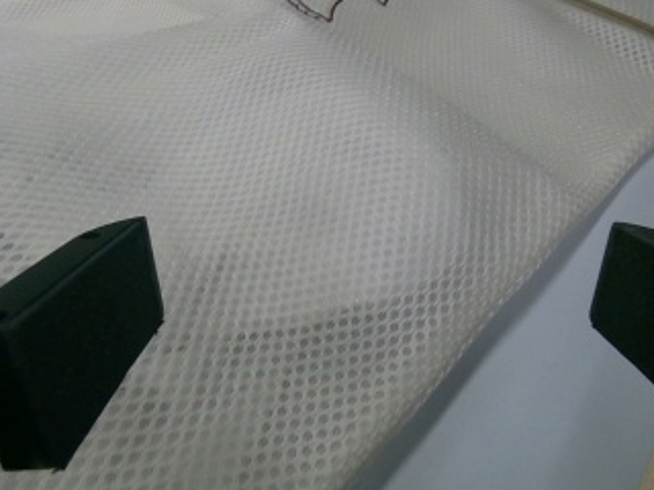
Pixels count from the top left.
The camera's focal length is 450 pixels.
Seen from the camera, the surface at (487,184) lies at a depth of 6.7 in.
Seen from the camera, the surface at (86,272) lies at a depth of 2.9 in.
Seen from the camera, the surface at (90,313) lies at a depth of 2.9 in.
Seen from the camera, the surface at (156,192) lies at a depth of 7.2 in.
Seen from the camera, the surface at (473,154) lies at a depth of 7.0 in.
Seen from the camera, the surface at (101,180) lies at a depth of 7.1 in.
